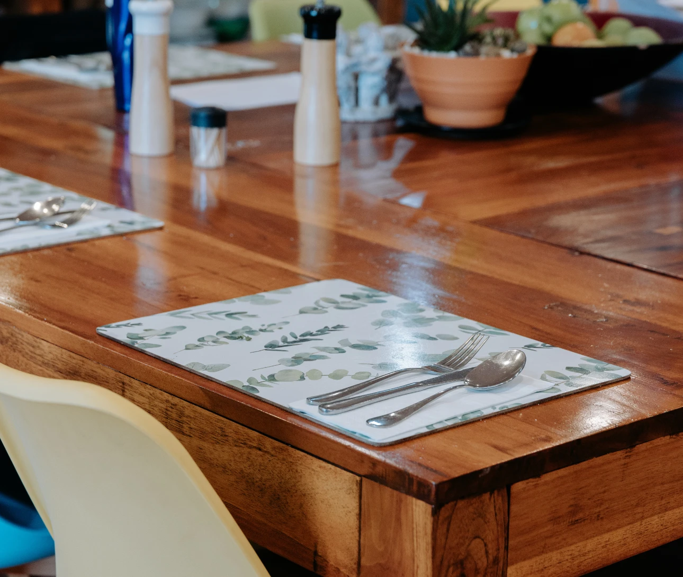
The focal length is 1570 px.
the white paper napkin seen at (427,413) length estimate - 0.21 meters
